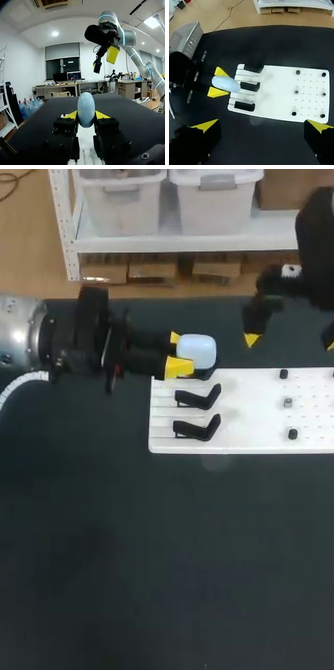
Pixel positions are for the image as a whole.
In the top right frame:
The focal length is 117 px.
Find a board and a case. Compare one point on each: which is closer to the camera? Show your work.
Board: pixel (310, 105), depth ≈ 29.9 cm
Case: pixel (226, 84), depth ≈ 19.5 cm
Depths: 19.5 < 29.9
Answer: case
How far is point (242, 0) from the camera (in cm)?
182.7
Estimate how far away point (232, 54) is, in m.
0.417
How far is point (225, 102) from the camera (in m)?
0.355
